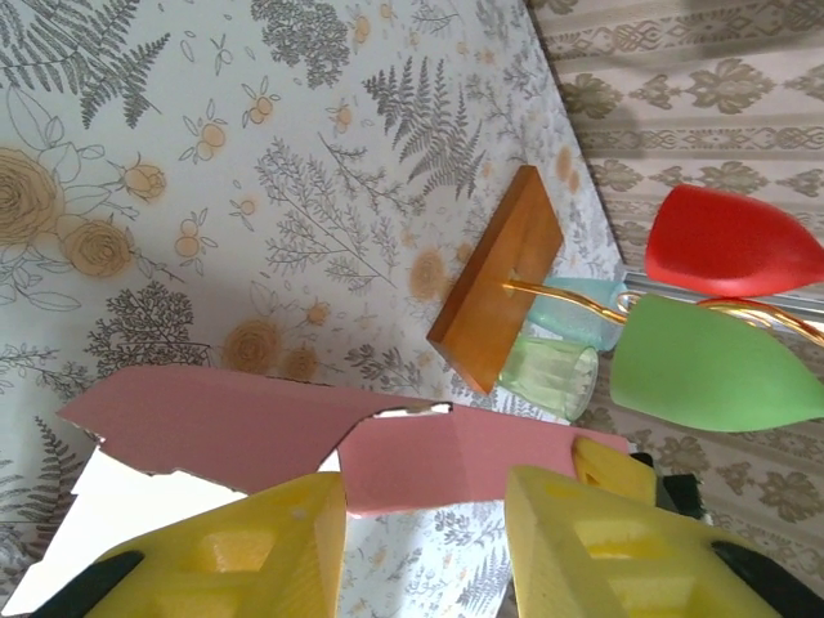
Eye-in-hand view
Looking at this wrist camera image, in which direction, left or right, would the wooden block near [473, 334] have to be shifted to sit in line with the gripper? Left.
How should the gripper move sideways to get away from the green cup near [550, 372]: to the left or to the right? Left.
